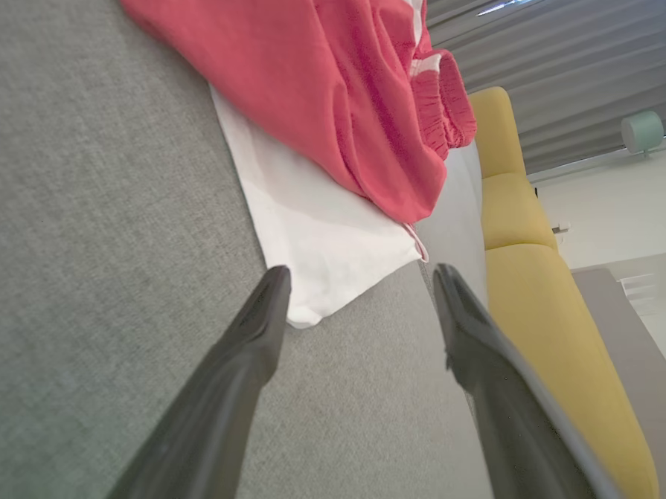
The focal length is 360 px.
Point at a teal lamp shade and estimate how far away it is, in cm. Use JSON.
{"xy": [642, 126], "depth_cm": 269.9}
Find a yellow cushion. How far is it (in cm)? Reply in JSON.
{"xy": [536, 303], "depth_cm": 125.8}
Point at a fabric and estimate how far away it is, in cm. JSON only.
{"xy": [308, 44], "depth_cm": 15.6}
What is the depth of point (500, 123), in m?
2.642
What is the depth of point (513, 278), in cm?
144.7
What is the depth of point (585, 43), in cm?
297.9
